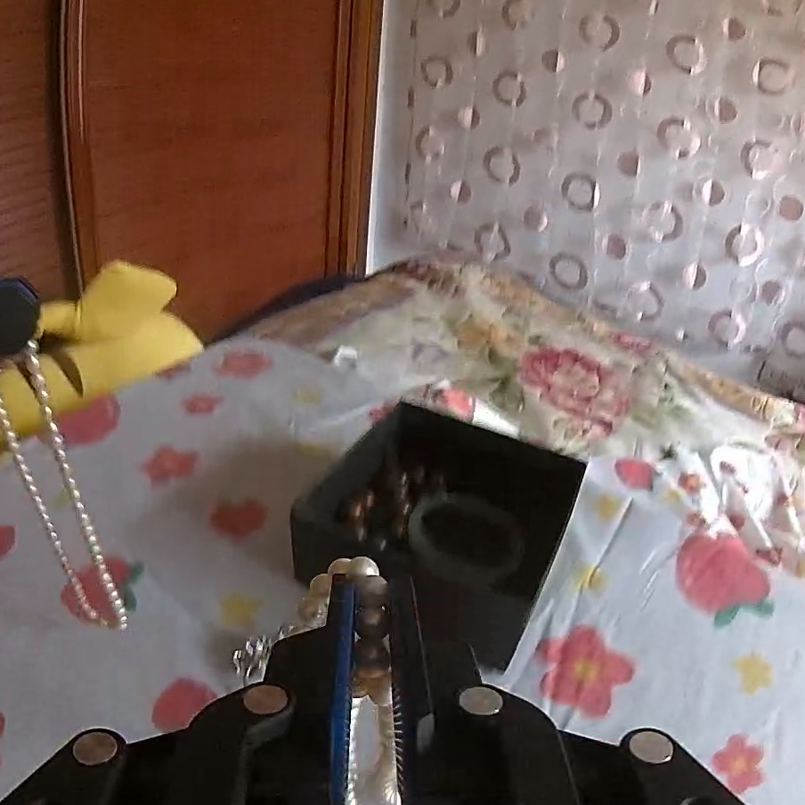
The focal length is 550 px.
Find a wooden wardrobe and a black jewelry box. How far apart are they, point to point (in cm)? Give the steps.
Wooden wardrobe: pixel (60, 67), depth ≈ 57.8 cm
Black jewelry box: pixel (534, 485), depth ≈ 32.6 cm
Gap across the image ≈ 84.3 cm
Depth gap = 57.8 − 32.6 = 25.2 cm
Distance = √(gap across the image² + depth gap²) = √(84.3² + 25.2²) = 88.0 cm
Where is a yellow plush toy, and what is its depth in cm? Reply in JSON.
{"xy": [118, 337], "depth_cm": 70.2}
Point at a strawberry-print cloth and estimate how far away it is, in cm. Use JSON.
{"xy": [673, 613], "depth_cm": 28.7}
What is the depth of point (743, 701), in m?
0.235
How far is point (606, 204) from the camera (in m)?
1.693
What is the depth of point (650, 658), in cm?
26.4
